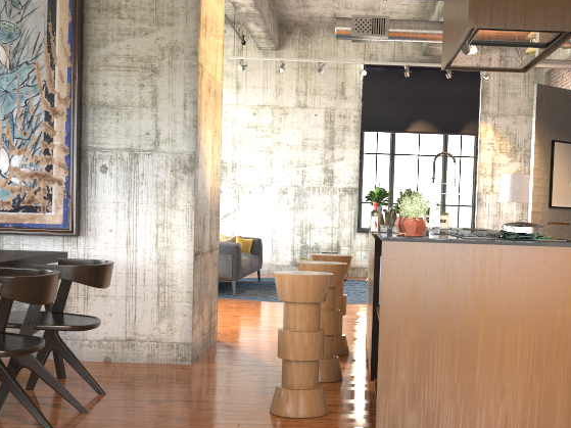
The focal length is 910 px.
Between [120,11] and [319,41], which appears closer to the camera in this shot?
[120,11]

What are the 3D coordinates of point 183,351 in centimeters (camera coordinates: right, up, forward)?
(-90, -122, 806)

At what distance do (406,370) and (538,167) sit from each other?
7.03m

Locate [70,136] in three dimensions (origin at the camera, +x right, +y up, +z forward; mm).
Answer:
(-1835, 661, 8065)

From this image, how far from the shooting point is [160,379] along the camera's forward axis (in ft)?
24.1

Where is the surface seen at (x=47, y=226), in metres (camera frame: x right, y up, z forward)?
(-2.05, -0.11, 8.08)

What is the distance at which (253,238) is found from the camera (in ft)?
55.2

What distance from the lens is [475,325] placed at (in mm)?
5271

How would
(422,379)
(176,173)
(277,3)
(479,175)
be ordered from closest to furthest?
(422,379) < (176,173) < (277,3) < (479,175)

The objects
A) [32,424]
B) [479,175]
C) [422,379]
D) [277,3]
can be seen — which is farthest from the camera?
[479,175]

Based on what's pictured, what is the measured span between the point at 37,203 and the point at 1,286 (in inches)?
142

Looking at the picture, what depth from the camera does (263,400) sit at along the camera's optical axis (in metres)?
6.57

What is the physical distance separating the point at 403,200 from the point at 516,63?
1534 mm

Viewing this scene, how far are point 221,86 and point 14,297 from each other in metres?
4.76

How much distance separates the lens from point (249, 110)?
19.2 meters

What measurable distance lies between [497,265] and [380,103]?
14025 mm

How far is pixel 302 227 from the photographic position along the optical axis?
62.9 feet

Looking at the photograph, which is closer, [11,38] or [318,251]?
[11,38]

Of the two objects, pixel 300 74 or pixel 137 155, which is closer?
pixel 137 155

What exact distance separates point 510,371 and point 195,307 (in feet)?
12.0

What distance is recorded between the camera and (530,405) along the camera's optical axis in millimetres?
5249

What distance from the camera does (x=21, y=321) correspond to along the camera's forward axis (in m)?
6.21

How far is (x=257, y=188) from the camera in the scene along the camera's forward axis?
757 inches
